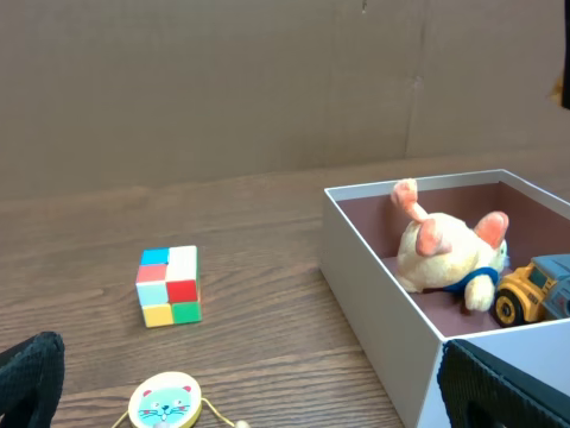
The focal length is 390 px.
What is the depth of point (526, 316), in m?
0.298
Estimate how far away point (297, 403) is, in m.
0.270
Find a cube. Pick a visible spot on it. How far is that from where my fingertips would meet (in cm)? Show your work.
Where the fingertips would meet: at (250, 352), depth ≈ 9.5 cm
Cube: at (166, 272), depth ≈ 32.4 cm
Ahead = object depth - fingertip depth = 32.4 - 9.5 = 22.9 cm
Right of the fingertips ≈ -7.2 cm
Down from the fingertips ≈ 1.4 cm
Total distance = sqrt(ahead^2 + right^2 + down^2) = sqrt(22.9^2 + (-7.2)^2 + 1.4^2) = 24.0 cm
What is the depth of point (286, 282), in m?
0.387
